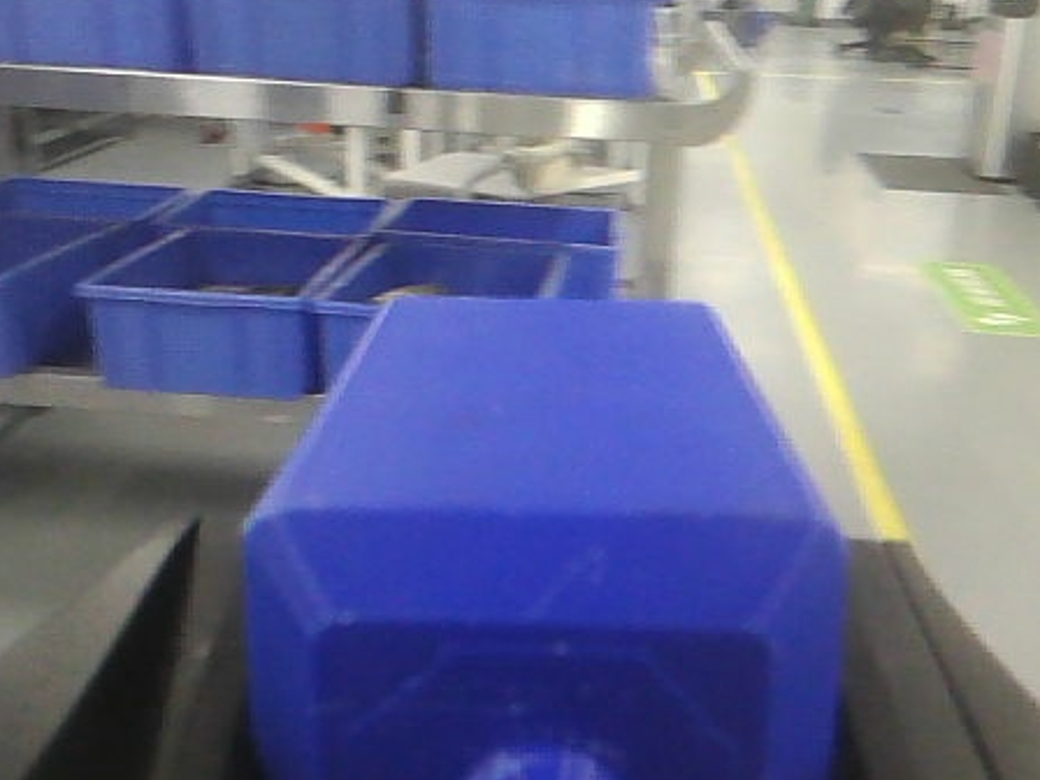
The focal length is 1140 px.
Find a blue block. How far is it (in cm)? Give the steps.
Location: (546, 555)
Opposite edges: (249, 633), (841, 633)
Apparent size = 841 − 249 = 592 px
Actual size ≈ 4.3 cm
Distance from the camera = focal length × actual size ÷ apparent size = 1140 × 4.3 ÷ 592 = 8.3 cm
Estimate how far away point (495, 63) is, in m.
1.621
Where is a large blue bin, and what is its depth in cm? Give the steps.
Location: (191, 316)
Opposite edges: (88, 306), (308, 317)
Apparent size = √((308 − 88)² + (317 − 306)²) = 220 px
Actual size ≈ 33.6 cm
Distance from the camera = focal length × actual size ÷ apparent size = 1140 × 33.6 ÷ 220 = 174.1 cm
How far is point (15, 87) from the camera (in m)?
1.700
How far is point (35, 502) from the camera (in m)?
2.155
